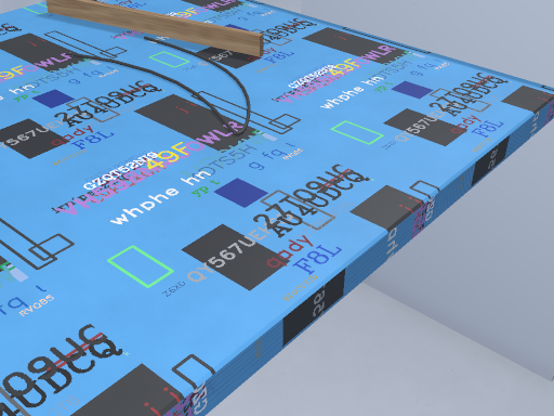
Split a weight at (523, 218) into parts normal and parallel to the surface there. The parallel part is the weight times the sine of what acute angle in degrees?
90

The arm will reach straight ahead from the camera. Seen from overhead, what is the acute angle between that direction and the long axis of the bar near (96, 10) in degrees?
63

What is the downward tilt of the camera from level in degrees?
35

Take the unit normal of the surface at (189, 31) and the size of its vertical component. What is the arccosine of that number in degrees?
90

